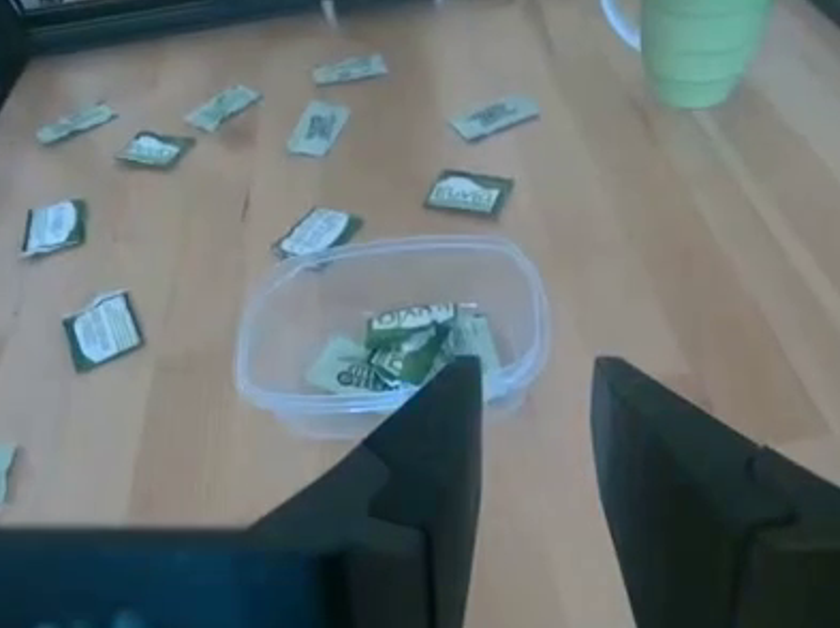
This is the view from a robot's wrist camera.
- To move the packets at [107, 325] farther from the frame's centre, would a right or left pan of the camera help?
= right
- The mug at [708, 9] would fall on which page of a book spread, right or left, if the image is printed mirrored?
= left
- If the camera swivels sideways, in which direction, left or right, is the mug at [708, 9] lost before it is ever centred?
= left
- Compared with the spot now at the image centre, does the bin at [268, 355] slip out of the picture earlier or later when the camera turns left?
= later
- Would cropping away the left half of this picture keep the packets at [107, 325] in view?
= no
